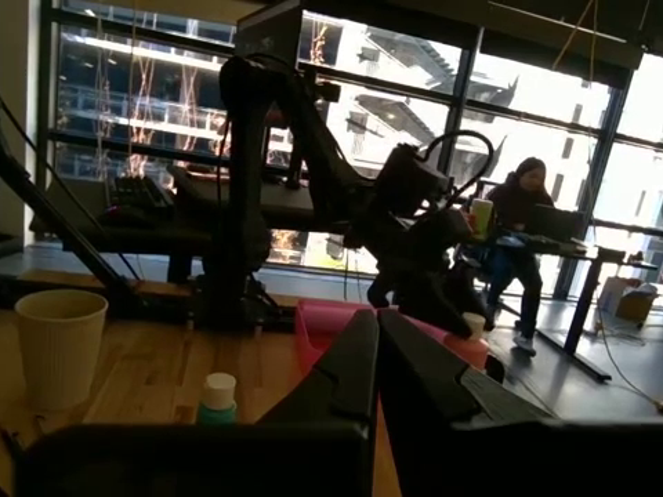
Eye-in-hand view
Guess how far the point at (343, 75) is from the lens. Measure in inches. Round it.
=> About 136 in
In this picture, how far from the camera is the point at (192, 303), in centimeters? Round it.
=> About 73 cm
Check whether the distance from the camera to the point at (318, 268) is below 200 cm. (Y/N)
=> N
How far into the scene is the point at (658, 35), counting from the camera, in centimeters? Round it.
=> About 348 cm
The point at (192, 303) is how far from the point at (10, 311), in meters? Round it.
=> About 0.25 m
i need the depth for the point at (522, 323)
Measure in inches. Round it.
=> About 121 in
